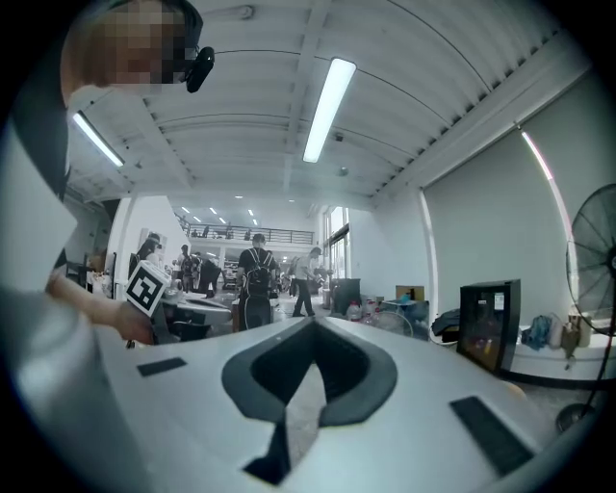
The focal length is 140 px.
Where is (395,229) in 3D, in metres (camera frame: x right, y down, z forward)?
(1.530, -0.274, 2.515)

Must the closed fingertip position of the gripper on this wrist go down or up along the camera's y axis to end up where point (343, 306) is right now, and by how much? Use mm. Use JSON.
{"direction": "down", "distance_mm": 1213}

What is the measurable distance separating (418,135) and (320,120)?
4.744ft

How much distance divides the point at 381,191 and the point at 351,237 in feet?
5.682

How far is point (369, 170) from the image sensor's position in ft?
7.554

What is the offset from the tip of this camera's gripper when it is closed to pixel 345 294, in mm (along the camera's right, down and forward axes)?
(654, 990, 2778)

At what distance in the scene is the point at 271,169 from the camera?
229.1 cm

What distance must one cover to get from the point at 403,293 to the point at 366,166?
87.70 inches

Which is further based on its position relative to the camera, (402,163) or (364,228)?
(364,228)

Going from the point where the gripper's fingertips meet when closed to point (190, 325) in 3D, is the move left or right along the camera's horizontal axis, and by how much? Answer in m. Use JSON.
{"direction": "left", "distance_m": 0.220}

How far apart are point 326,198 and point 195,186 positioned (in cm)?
265.1

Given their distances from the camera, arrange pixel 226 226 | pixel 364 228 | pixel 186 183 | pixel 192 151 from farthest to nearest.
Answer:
pixel 226 226 > pixel 364 228 > pixel 186 183 > pixel 192 151

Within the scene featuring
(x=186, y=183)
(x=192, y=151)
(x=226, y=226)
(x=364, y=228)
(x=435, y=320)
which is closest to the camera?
(x=435, y=320)

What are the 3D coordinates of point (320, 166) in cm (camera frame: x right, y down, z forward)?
(11.6, -129.5, 222.4)

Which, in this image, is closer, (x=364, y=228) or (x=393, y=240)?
(x=393, y=240)

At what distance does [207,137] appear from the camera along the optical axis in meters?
1.447

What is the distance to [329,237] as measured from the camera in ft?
17.590

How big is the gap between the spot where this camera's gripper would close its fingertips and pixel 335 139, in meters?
2.129

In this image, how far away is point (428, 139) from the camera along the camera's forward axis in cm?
145.6

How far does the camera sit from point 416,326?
150.3 cm

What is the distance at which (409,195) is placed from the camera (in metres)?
2.177

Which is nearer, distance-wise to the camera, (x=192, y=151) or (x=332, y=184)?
(x=192, y=151)

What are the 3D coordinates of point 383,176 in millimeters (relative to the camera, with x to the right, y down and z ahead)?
(1303, -1266, 2417)

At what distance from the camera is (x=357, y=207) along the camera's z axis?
120.82 inches

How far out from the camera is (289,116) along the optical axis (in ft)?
4.467

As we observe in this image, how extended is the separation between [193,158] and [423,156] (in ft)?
11.961

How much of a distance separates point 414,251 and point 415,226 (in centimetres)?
40.5
